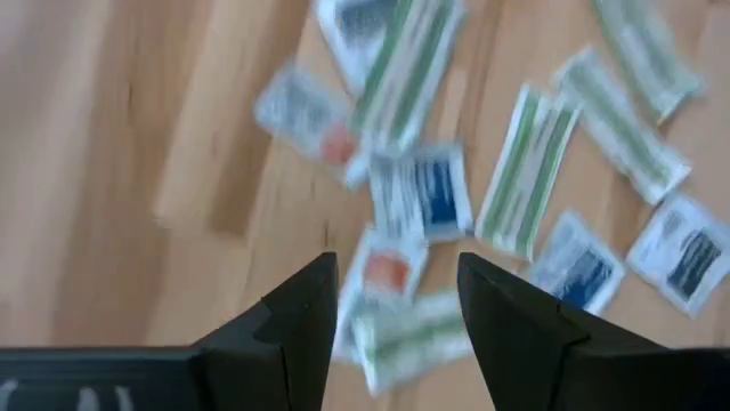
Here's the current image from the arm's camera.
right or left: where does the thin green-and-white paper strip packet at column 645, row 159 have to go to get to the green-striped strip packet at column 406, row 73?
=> Left.
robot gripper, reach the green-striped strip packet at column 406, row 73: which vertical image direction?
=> Up.
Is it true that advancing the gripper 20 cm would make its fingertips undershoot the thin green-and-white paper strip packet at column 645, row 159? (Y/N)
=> N.
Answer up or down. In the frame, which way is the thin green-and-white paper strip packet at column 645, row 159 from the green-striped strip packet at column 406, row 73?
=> Down.
